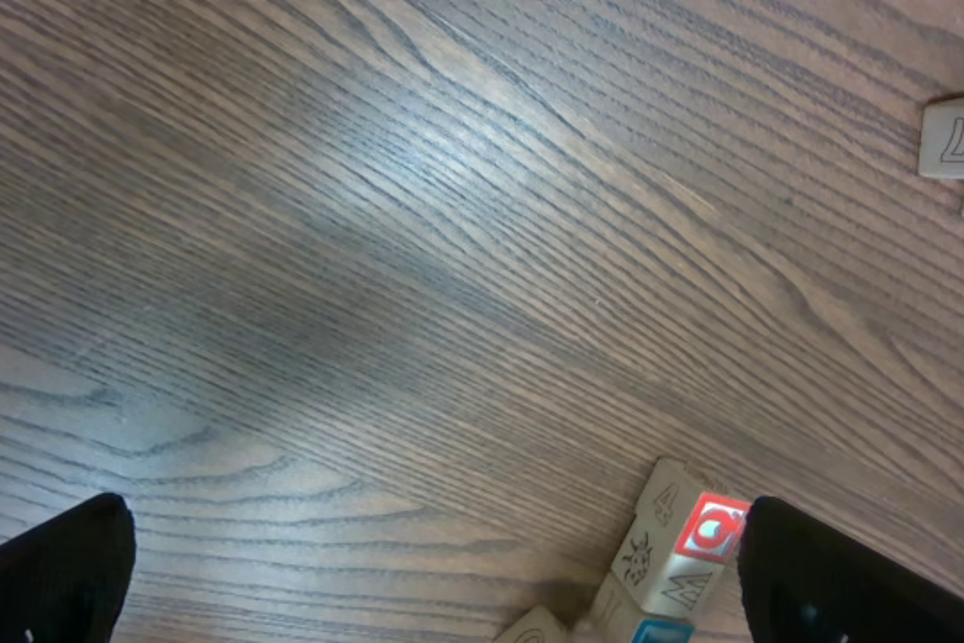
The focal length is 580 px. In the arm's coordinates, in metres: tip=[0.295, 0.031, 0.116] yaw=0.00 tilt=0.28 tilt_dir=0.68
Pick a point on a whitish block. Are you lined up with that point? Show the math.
Whitish block: at (959, 122)
Going straight down, the gripper lands at: (351, 321)
Offset right in the image ≈ 0.241 m
Offset up in the image ≈ 0.074 m
Image right, in the arm's axes = (cos(yaw), sin(yaw)) = (cos(0.00), sin(0.00)) = (1.000, 0.000)
Image up, in the arm's axes = (-sin(yaw), cos(yaw)) = (0.000, 1.000)
Move = offset right * image right + offset up * image up = 0.241 * (1.000, 0.000) + 0.074 * (0.000, 1.000) = (0.241, 0.074) m
Target = tip + move = (0.295, 0.031) + (0.241, 0.074) = (0.536, 0.105) m
Distance to move = sqrt(0.241^2 + 0.074^2) = 0.252 m
Lined up (within 0.02 m)? 0.252 >= 0.02, so no
